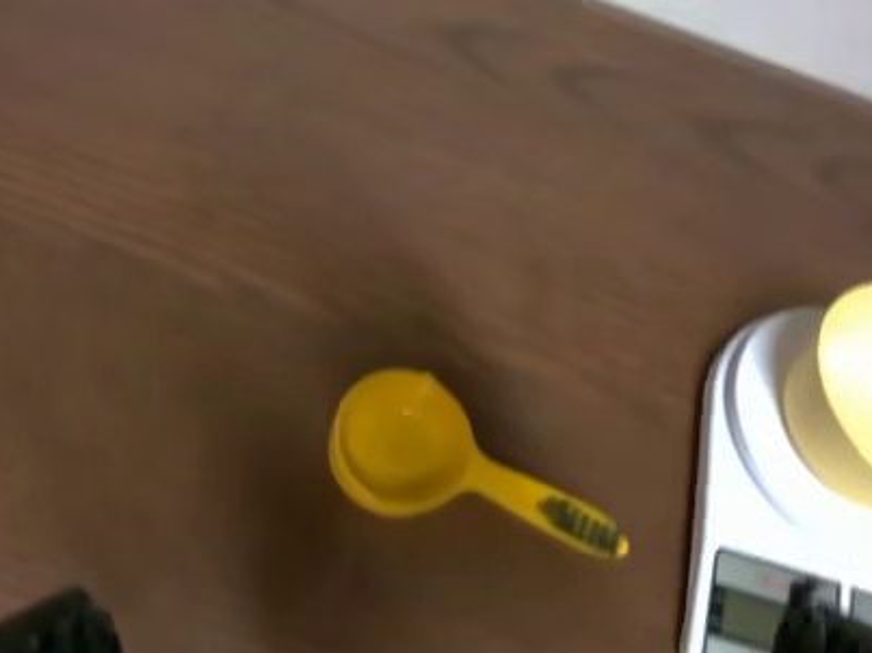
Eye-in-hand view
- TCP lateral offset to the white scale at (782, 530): 6.4 in to the right.
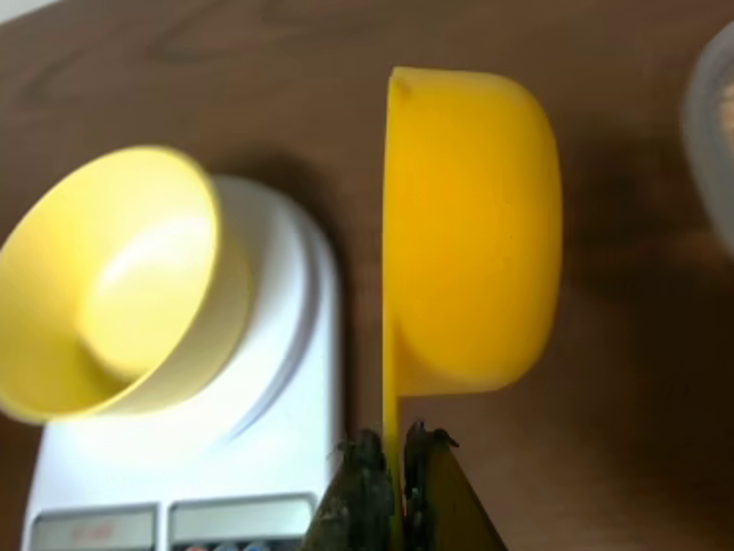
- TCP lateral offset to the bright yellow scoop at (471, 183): 0.6 in to the right.
